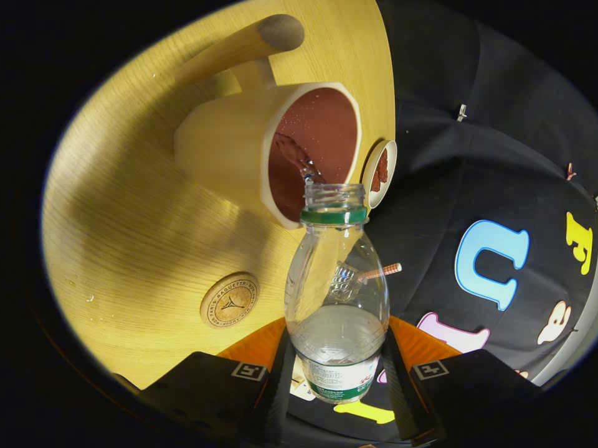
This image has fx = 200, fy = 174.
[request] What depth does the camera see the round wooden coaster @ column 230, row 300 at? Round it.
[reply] Roughly 26 cm
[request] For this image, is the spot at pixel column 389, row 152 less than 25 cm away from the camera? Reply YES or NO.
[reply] NO
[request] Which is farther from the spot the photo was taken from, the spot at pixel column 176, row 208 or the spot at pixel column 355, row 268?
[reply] The spot at pixel column 176, row 208
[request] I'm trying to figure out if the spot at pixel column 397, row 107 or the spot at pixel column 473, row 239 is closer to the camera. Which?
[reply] The spot at pixel column 473, row 239
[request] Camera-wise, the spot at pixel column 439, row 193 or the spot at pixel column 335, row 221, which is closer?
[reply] The spot at pixel column 335, row 221
